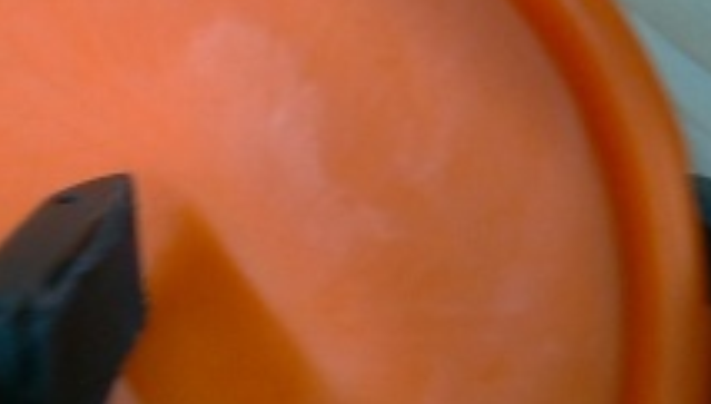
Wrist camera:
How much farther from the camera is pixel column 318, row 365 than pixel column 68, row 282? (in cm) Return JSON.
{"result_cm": 2.0}

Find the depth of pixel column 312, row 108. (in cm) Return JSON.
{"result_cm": 9.1}

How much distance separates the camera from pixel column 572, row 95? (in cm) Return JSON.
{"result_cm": 8.6}

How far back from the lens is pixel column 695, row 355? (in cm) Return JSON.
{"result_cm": 7.8}

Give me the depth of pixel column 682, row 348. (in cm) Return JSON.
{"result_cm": 7.8}

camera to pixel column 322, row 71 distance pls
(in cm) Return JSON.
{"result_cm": 9.1}

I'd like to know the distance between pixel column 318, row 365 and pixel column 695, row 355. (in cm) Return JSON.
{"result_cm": 4.1}

